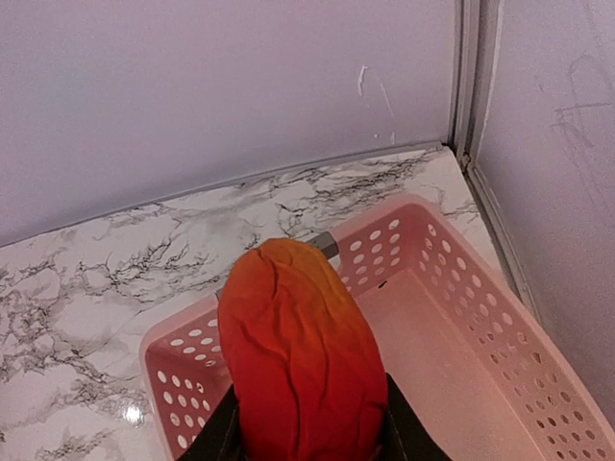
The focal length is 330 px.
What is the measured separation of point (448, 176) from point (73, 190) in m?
0.471

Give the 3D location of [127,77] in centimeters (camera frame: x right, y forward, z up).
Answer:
(-17.0, 27.4, 14.9)

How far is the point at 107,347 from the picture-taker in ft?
0.934

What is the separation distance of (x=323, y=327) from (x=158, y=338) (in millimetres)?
148

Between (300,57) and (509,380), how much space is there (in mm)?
312

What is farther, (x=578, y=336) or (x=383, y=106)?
(x=383, y=106)

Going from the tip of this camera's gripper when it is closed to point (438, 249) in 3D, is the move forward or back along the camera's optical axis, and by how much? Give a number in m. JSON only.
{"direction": "forward", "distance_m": 0.111}

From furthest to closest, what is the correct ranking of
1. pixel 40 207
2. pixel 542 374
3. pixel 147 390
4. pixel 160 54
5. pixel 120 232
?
pixel 40 207 > pixel 120 232 > pixel 160 54 > pixel 147 390 > pixel 542 374

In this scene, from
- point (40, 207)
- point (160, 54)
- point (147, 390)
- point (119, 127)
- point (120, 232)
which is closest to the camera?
point (147, 390)

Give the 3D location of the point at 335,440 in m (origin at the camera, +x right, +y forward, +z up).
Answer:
(0.009, 0.068, -0.051)

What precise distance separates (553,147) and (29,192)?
62.5 centimetres

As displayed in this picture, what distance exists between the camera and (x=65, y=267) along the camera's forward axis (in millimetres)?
367

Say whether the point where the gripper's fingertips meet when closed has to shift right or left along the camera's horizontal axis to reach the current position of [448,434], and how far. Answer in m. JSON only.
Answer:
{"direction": "right", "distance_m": 0.101}

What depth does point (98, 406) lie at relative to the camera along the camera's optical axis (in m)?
0.248

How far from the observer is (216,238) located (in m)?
0.332

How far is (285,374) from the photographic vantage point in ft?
0.249

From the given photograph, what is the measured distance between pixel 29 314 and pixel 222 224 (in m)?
0.311

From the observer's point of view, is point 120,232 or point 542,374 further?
point 120,232

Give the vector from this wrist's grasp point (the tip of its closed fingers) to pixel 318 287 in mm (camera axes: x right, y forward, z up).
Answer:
(4, 2, 34)

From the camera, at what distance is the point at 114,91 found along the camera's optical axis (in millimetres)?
285

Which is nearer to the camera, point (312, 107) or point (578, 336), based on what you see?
point (578, 336)

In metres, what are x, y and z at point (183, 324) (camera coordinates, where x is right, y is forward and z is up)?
(-0.072, 0.191, -0.059)

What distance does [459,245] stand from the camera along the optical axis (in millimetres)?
178

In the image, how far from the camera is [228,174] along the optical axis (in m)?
0.384

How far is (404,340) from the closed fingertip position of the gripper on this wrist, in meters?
0.160

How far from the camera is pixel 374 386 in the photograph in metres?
0.077

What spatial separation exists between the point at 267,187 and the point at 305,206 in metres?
0.052
